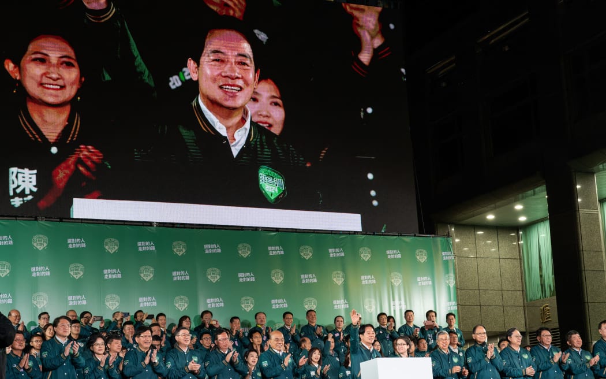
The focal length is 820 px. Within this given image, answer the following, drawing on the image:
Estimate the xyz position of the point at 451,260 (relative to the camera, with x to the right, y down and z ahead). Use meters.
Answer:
(3.10, 1.49, 17.14)

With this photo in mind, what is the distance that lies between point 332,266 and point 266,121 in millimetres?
3225

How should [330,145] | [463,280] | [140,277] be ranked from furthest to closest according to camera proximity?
[463,280] → [330,145] → [140,277]

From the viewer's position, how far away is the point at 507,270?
23109 millimetres

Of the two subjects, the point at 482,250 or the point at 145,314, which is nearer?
the point at 145,314

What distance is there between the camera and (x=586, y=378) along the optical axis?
12492 mm

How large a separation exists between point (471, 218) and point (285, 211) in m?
7.66

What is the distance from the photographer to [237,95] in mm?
16531

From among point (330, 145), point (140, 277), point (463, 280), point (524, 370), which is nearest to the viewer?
point (524, 370)

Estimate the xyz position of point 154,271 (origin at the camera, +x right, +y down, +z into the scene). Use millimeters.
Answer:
(-2645, 1453, 14570)

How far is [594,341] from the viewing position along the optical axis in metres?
16.8

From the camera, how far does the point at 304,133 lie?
16906 mm

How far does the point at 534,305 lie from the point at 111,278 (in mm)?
12860

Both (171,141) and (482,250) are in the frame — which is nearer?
(171,141)

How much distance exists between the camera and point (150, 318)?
45.9 feet

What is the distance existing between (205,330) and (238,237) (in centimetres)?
281

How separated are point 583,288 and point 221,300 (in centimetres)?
768

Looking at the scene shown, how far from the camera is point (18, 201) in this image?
14.1 meters

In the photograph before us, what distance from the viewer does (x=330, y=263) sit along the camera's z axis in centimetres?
1611

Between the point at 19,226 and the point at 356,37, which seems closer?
the point at 19,226

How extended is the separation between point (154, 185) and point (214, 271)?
1.97m

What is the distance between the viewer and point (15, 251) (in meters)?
13.5

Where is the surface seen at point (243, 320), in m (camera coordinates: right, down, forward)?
(-1.09, 2.38, 14.94)
